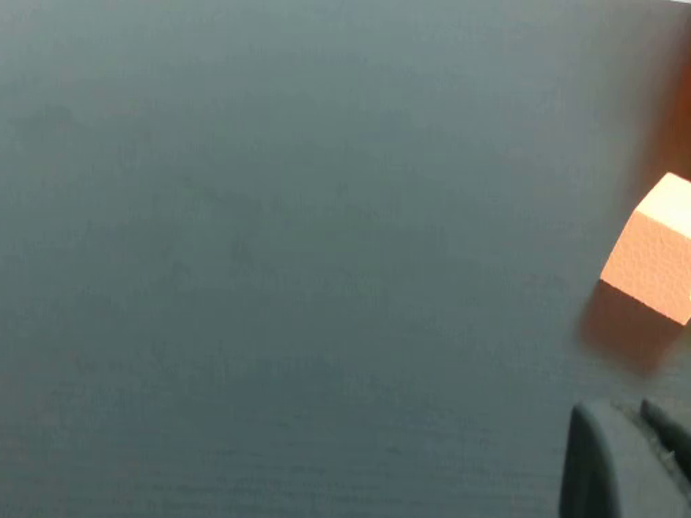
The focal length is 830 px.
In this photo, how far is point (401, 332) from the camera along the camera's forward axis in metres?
0.305

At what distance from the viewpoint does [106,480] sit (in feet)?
0.786

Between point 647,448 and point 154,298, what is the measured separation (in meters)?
0.226

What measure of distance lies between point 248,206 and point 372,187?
0.194 feet

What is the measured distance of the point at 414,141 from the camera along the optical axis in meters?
0.404

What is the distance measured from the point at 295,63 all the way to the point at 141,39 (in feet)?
0.271

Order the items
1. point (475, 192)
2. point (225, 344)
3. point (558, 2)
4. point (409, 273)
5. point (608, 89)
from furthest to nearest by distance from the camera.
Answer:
point (558, 2)
point (608, 89)
point (475, 192)
point (409, 273)
point (225, 344)

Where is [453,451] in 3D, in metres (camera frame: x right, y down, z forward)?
(0.034, 0.062, 0.269)

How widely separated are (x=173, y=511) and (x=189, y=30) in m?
0.297

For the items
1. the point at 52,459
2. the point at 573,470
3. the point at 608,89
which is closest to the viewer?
the point at 573,470

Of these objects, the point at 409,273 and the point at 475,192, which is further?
the point at 475,192

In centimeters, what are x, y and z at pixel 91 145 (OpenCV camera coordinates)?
(-11.2, -5.0, 36.0)

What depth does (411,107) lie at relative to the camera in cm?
42.9

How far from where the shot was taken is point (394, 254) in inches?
13.32

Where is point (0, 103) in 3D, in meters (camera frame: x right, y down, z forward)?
(-0.157, -0.071, 0.372)

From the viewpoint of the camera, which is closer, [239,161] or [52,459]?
[52,459]

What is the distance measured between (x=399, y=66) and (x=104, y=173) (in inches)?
7.38

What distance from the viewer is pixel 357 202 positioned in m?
0.360

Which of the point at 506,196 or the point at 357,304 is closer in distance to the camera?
the point at 357,304

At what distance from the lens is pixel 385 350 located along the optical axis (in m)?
0.297

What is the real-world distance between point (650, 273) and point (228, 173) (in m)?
0.178

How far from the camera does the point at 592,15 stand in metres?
0.556

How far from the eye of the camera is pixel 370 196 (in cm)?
36.5
